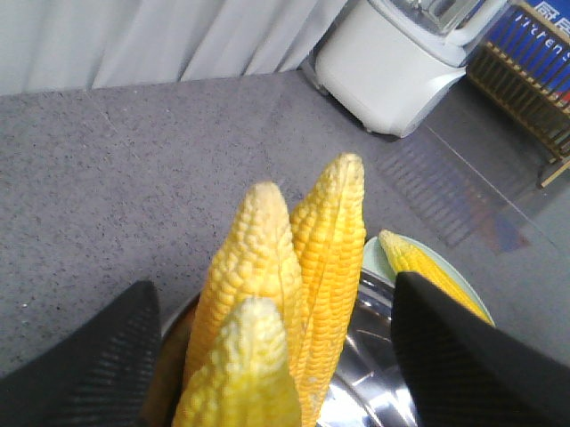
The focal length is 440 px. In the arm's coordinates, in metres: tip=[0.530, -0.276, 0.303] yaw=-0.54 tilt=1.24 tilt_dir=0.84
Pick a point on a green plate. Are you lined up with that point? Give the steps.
Green plate: at (375, 261)
Where the gripper would land if it went straight down: (265, 315)
Offset right in the picture ~ 0.247 m
Offset up in the picture ~ 0.245 m
Picture right, in the arm's axes = (cos(yaw), sin(yaw)) = (cos(-0.54), sin(-0.54)) = (0.858, -0.514)
Picture up, in the arm's axes = (-sin(yaw), cos(yaw)) = (0.514, 0.858)
Move = offset right * picture right + offset up * picture up = 0.247 * (0.858, -0.514) + 0.245 * (0.514, 0.858) = (0.338, 0.083) m
Target = tip + move = (0.530, -0.276) + (0.338, 0.083) = (0.868, -0.193) m
Length of the move = sqrt(0.338**2 + 0.083**2) = 0.348 m
Lined up (within 0.02 m)? 0.348 >= 0.02, so no
